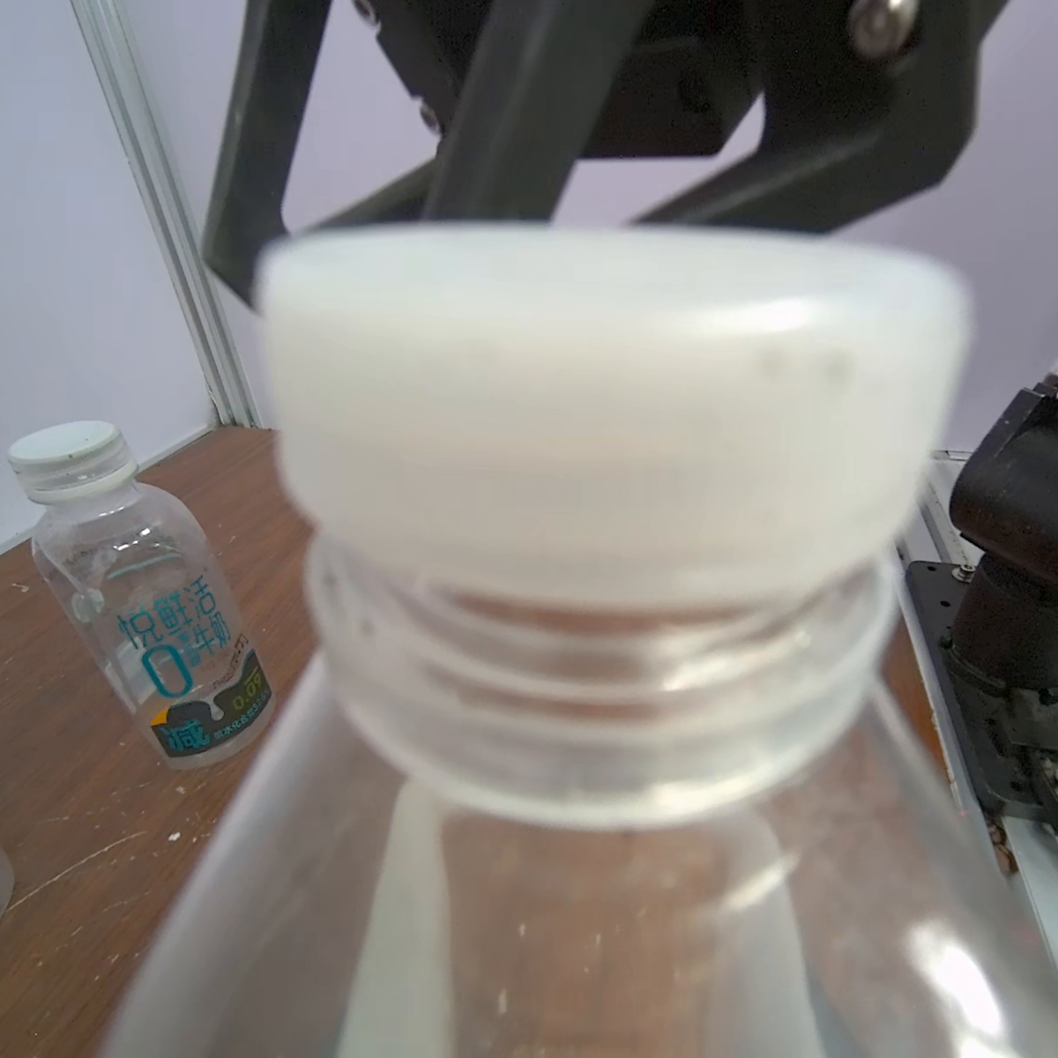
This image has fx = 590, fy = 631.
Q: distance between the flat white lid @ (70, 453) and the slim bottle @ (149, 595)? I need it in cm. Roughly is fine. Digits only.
6
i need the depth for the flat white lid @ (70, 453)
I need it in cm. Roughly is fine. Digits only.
23
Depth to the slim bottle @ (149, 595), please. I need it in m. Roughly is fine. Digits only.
0.26
